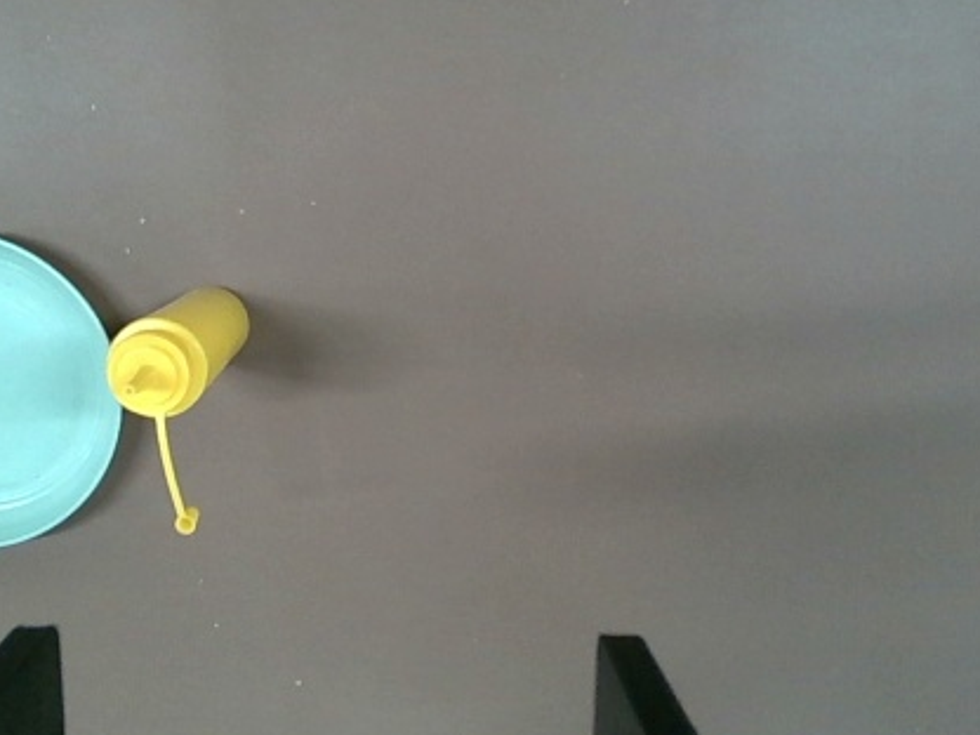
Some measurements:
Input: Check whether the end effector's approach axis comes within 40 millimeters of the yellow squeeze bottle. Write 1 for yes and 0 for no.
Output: 0
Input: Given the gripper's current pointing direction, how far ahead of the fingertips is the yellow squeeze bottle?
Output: roughly 257 millimeters
